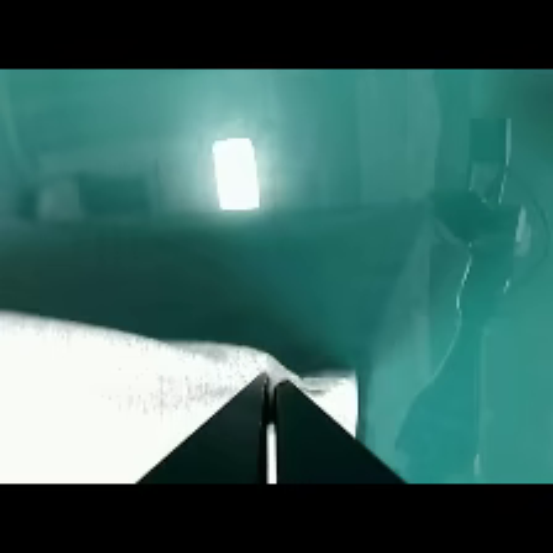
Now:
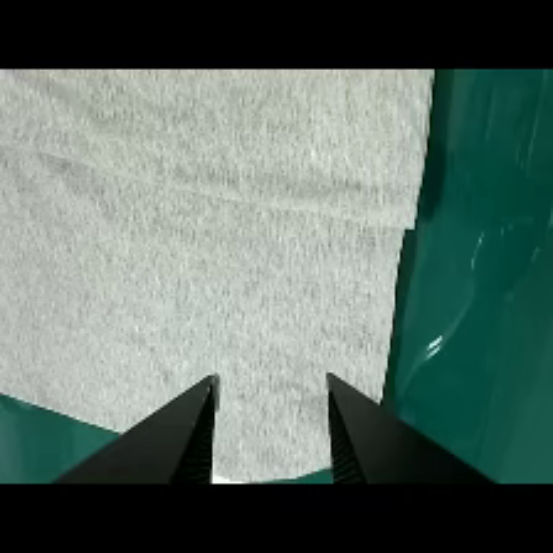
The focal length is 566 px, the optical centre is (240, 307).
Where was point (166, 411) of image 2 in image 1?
on the gripper
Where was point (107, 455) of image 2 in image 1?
on the gripper
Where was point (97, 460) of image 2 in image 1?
on the gripper
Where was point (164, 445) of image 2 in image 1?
on the gripper
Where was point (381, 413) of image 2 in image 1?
on the gripper
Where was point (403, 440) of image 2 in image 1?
on the gripper
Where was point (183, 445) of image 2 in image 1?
on the gripper
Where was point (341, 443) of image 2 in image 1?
on the gripper
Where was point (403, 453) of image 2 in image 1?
on the gripper
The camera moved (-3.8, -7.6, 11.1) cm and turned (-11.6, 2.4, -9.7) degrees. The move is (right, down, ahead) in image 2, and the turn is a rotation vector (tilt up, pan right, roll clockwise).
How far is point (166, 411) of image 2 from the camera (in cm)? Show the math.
In image 1: it moves with the camera, so can't triangulate
Estimated depth ≈ 13.9 cm
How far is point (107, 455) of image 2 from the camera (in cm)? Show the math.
In image 1: it moves with the camera, so can't triangulate
Estimated depth ≈ 11.4 cm
